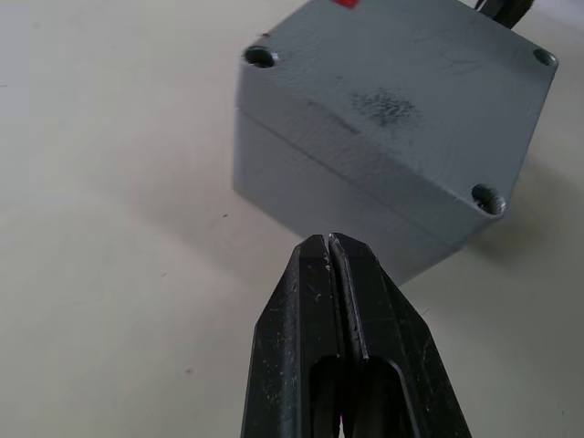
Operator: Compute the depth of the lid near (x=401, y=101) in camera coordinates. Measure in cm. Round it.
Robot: roughly 9 centimeters
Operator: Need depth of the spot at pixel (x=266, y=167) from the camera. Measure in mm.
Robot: roughly 114 millimeters
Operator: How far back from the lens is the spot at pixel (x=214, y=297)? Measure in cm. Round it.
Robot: roughly 12 centimeters
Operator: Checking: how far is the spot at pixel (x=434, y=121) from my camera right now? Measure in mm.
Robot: roughly 92 millimeters
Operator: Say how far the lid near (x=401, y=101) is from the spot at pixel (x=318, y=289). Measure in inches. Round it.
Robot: roughly 2 inches
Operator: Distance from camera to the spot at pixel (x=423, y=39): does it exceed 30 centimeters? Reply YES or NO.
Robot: NO
